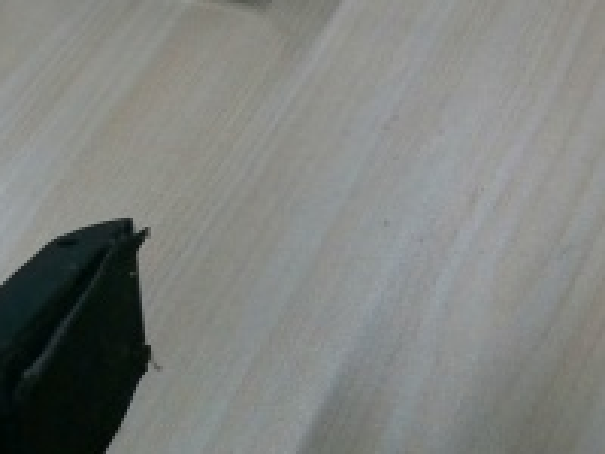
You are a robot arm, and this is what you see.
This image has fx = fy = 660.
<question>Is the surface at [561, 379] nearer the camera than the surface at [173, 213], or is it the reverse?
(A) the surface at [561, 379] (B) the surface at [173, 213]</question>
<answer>A</answer>
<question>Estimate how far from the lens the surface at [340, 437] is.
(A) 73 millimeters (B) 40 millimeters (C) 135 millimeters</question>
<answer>C</answer>
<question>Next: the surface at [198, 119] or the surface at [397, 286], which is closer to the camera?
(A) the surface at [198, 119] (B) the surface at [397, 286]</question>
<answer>B</answer>
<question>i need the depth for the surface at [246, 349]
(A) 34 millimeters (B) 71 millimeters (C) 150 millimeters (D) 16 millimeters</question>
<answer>C</answer>
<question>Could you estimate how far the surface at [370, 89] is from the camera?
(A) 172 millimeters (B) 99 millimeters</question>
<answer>A</answer>
